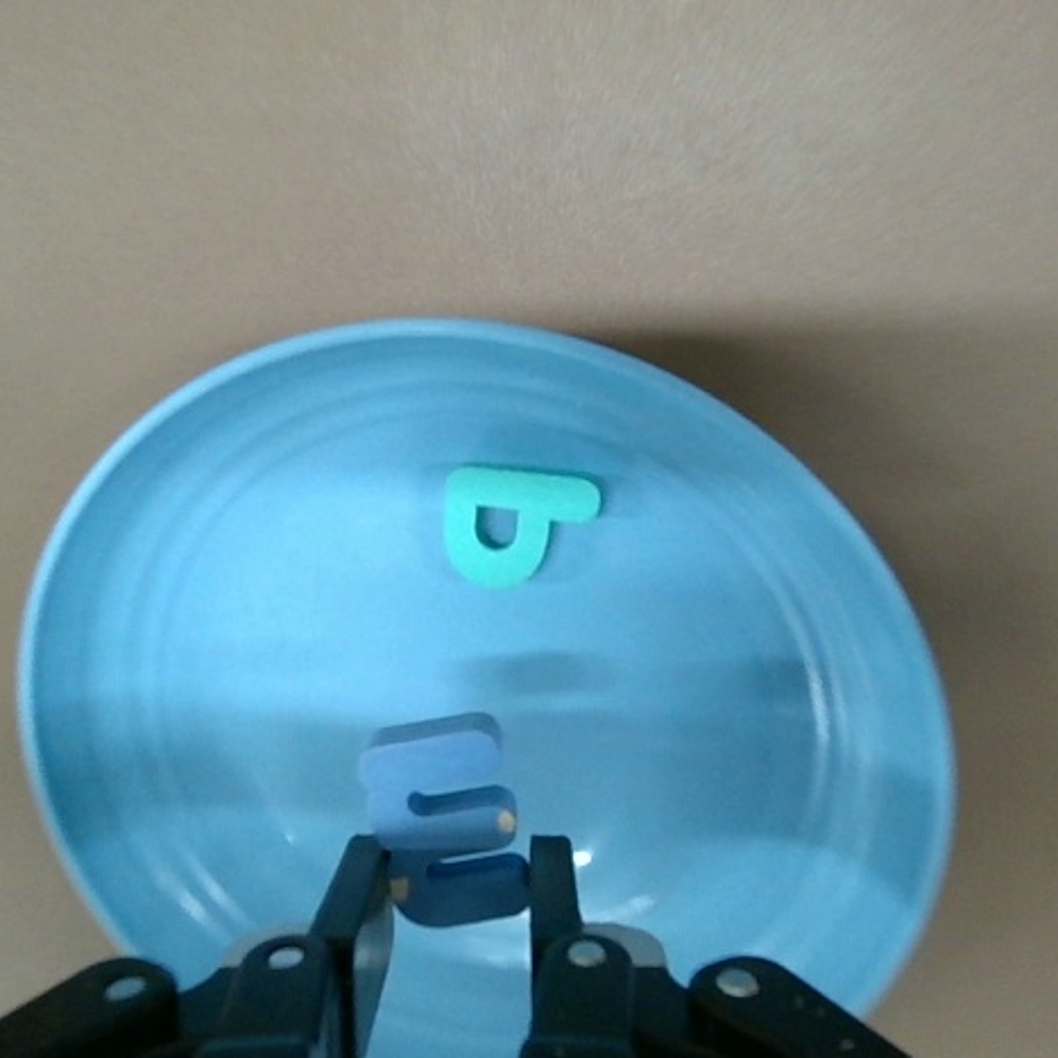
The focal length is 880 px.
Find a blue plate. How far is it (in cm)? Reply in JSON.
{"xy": [710, 680], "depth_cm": 18.2}
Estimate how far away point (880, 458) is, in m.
0.170
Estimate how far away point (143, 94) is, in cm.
17.0
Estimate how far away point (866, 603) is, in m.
0.159
